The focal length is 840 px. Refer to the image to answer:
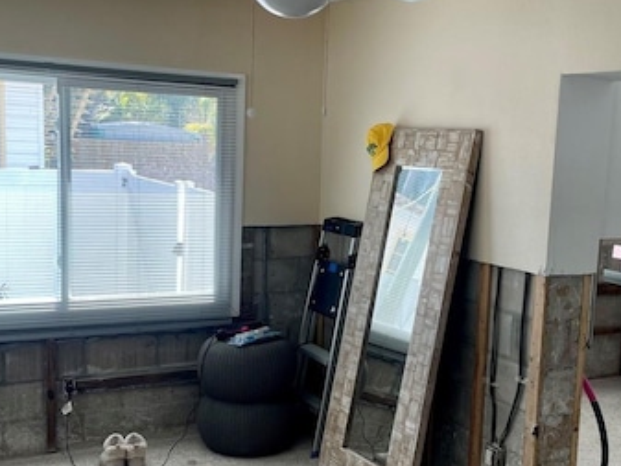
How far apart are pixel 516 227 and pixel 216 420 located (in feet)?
6.72

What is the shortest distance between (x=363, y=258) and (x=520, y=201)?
110cm

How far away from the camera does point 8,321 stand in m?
4.57

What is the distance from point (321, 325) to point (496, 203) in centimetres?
178

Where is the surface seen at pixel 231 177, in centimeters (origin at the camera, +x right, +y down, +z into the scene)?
(-47, -33, 507)

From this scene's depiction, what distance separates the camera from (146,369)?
4.94 metres

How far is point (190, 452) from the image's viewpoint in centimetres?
477

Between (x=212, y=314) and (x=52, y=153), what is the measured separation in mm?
1304

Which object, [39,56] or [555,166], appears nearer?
[555,166]

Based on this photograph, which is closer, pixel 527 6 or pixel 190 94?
pixel 527 6

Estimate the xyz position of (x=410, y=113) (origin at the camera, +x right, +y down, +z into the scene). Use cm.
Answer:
(52, -63, 444)

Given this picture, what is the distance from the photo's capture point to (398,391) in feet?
13.5

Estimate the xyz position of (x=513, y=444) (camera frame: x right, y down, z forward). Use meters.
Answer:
(0.92, 0.96, 3.74)

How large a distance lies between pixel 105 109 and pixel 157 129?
1.00 ft

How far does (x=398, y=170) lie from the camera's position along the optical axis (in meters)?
4.40

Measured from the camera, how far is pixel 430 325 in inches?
156

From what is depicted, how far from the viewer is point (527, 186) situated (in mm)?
3604

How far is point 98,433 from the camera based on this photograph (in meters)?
4.84

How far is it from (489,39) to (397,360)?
160 cm

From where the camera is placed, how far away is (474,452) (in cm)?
397
